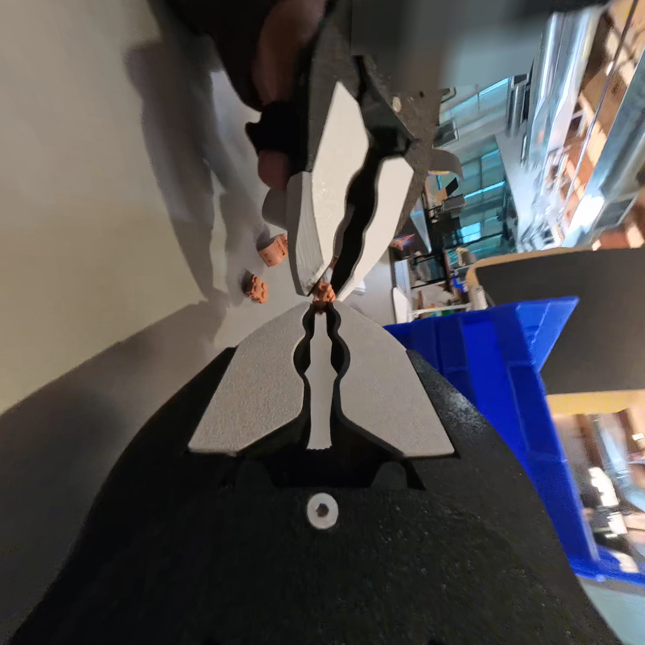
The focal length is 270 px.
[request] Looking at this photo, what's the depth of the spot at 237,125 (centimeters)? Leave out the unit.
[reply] 22.4
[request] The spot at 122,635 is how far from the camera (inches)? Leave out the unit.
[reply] 1.4
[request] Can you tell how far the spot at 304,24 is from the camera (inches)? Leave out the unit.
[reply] 5.2
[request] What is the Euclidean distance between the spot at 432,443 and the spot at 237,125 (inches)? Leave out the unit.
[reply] 10.6
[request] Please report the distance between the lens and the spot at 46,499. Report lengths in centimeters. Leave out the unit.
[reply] 9.5
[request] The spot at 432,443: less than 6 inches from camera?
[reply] Yes.
